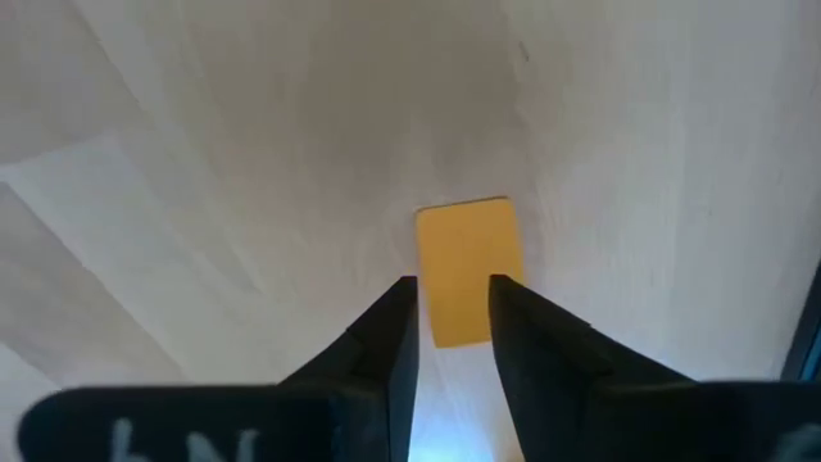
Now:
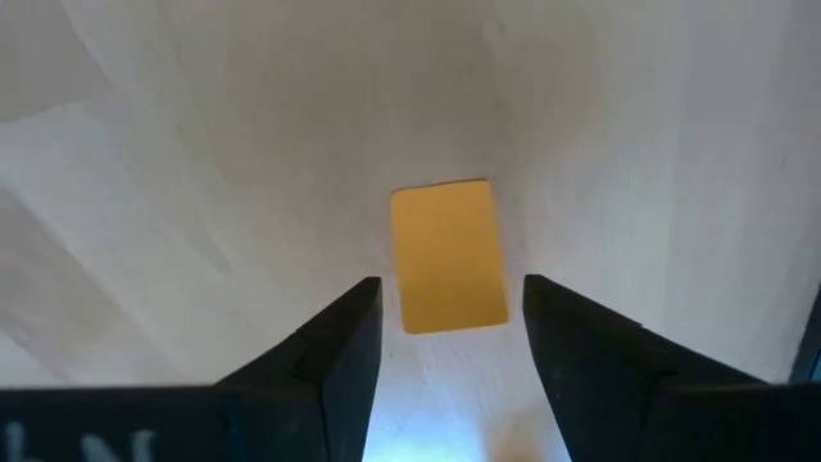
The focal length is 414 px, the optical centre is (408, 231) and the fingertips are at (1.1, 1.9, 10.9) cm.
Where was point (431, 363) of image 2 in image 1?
[451, 375]
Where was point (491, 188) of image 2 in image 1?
[512, 205]
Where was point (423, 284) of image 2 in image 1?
[453, 302]
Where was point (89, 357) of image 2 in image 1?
[97, 370]
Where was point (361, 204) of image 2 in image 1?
[385, 225]
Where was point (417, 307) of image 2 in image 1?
[443, 322]
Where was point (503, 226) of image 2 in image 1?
[521, 241]
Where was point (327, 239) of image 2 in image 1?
[353, 259]
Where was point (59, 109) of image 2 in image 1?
[92, 140]
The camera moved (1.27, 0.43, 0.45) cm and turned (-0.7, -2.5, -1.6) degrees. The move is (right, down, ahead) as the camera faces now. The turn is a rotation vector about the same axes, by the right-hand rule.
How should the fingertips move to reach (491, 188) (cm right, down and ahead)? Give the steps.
In image 1: (512, 205)
Lens distortion: small
With the camera's turn undone = (512, 205) rotated by (0.7, 2.5, 1.6) degrees = (532, 203)
Shift in x = 532 - 491 = 41 px
Pixels from centre = 532 - 408 = 124 px
Depth = (focal length * move right - pixels from centre * move ahead) / shift = (414 * 1.27 - 124 * 0.45) / 41 = (525.78 - 55.8) / 41 = 469.98 / 41 = 11.5 cm
Right of the camera = (x - centre x) * depth / focal length = (491 - 408) * 11.5 / 414 = 2.3 cm
Down from the camera = (y - centre y) * depth / focal length = (188 - 231) * 11.5 / 414 = -1.2 cm
Offset = (right, down, depth) - fingertips = (2.3, -1.2, 11.5) - (1.1, 1.9, 10.9) = (1.2, -3.1, 0.6) cm
Between the fingers? no
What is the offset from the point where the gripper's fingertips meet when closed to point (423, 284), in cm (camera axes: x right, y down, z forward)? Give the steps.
In image 1: (453, 302)
Lens distortion: small
With the camera's turn undone = (453, 302) rotated by (0.7, 2.5, 1.6) degrees = (469, 299)
Shift in x = 469 - 423 = 46 px
Pixels from centre = 469 - 408 = 61 px
Depth = (focal length * move right - pixels from centre * move ahead) / shift = (414 * 1.27 - 61 * 0.45) / 46 = (525.78 - 27.45) / 46 = 498.33 / 46 = 10.8 cm
Right of the camera = (x - centre x) * depth / focal length = (423 - 408) * 10.8 / 414 = 0.4 cm
Down from the camera = (y - centre y) * depth / focal length = (284 - 231) * 10.8 / 414 = 1.4 cm
Offset = (right, down, depth) - fingertips = (0.4, 1.4, 10.8) - (1.1, 1.9, 10.9) = (-0.7, -0.5, -0.1) cm
Between the fingers? yes
